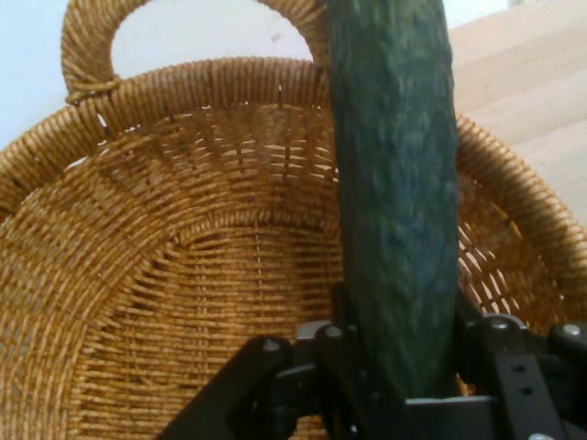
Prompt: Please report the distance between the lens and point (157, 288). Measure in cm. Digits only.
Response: 26.0

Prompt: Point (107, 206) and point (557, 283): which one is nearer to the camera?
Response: point (557, 283)

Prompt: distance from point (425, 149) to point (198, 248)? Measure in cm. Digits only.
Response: 15.0

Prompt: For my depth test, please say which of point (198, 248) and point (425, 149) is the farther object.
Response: point (198, 248)

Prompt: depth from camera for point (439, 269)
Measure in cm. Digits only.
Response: 14.4

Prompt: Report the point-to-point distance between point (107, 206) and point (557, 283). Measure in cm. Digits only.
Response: 18.3

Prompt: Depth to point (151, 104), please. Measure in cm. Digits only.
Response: 22.0

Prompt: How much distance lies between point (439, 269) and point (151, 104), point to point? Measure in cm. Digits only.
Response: 13.4

